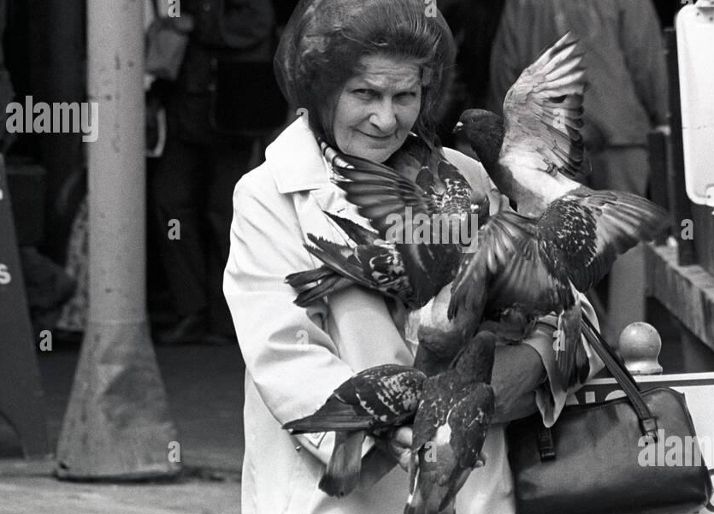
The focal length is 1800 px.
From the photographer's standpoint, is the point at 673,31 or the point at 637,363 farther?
the point at 673,31

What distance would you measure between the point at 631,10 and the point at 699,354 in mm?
2982

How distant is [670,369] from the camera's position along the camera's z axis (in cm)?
972

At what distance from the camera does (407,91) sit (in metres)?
3.25

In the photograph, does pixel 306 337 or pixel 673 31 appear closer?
pixel 306 337

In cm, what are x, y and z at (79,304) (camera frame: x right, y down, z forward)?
(-159, 27, 1035)

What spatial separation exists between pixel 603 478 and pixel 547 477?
101 mm

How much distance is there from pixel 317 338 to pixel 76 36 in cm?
844

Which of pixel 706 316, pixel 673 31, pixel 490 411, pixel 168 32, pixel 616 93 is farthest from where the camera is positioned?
pixel 168 32

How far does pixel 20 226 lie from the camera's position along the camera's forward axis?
33.6 feet

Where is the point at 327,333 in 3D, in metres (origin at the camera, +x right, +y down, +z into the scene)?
(-0.05, 0.14, 3.25)

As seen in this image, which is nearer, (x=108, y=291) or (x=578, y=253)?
(x=578, y=253)

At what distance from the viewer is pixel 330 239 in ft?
10.6

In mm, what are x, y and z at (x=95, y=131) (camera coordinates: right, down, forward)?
(-1045, -502, 7241)

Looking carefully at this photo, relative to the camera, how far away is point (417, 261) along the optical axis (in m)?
3.05

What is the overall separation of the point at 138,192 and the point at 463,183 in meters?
4.33

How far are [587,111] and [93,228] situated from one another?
8.95 ft

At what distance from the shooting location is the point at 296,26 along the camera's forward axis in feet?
10.8

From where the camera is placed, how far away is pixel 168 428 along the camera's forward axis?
7389 mm

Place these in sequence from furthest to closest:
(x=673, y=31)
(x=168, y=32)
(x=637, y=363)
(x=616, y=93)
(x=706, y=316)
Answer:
(x=168, y=32) → (x=616, y=93) → (x=673, y=31) → (x=706, y=316) → (x=637, y=363)

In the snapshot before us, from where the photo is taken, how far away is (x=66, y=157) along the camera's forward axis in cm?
1125

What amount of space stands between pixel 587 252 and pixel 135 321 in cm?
448

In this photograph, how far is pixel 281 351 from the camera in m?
3.16
